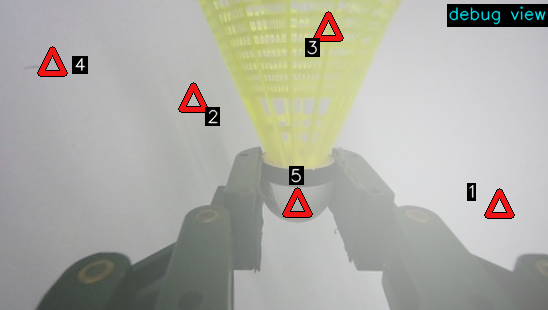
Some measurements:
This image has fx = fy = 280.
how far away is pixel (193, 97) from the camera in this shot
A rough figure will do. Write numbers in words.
Sixteen centimetres.

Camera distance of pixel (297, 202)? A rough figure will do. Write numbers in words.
Eight centimetres.

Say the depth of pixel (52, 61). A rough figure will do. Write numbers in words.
Fourteen centimetres.

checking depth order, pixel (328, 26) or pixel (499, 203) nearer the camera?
Pixel (328, 26).

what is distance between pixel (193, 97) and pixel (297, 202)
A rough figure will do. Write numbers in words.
Ten centimetres.

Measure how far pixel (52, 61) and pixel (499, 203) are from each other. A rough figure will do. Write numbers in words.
Thirty centimetres.

